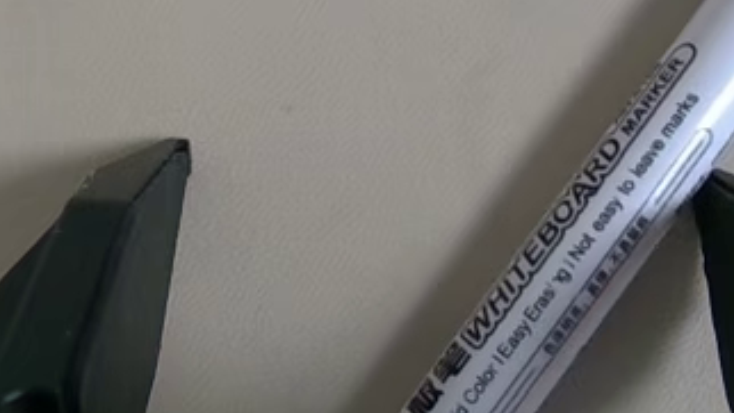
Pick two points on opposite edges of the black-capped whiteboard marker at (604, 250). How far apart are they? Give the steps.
Actual size ≈ 1.3 cm
Opposite edges: (550, 211), (635, 273)
Apparent size = √((635 − 550)² + (273 − 211)²) = 105 px
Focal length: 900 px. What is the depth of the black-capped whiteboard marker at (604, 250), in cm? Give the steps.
Distance from the camera = focal length × actual size / apparent size = 900 × 1.3 / 105 = 11.1 cm
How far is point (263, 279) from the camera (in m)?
0.122
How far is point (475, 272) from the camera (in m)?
0.123
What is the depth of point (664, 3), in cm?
12.5
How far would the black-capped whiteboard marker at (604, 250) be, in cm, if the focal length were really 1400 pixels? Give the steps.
Distance from the camera = focal length × actual size / apparent size = 1400 × 1.3 / 105 = 17.3 cm
